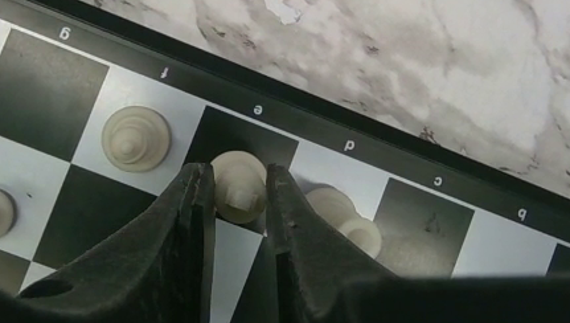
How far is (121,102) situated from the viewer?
0.17 metres

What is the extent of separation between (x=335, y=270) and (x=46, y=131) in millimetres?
121

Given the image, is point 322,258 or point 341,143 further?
point 341,143

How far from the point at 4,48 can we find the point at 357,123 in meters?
0.11

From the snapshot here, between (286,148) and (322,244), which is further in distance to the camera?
(286,148)

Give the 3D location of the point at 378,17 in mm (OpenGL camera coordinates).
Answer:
(33, 51, -201)

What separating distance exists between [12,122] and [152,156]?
4.4 centimetres

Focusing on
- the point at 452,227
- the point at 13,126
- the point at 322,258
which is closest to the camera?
the point at 322,258

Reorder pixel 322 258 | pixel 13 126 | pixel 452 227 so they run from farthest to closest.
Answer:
pixel 452 227
pixel 13 126
pixel 322 258

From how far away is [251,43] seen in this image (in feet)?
0.64

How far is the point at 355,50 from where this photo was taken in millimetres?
201

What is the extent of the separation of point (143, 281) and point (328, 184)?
0.11 meters

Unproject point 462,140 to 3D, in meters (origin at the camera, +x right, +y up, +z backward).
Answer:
(0.064, 0.008, -0.210)

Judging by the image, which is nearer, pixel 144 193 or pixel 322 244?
pixel 322 244

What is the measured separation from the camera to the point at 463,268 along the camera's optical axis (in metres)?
0.20

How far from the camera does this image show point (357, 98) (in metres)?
0.20

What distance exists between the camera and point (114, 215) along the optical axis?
6.93 inches

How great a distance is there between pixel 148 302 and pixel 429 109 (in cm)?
15.8

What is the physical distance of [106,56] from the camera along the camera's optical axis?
171 millimetres

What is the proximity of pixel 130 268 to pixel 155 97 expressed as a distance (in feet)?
0.33

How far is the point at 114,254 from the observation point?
88 mm

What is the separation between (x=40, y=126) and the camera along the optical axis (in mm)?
170

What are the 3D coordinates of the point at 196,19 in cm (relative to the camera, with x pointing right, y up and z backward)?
(-3.0, 4.9, -19.1)
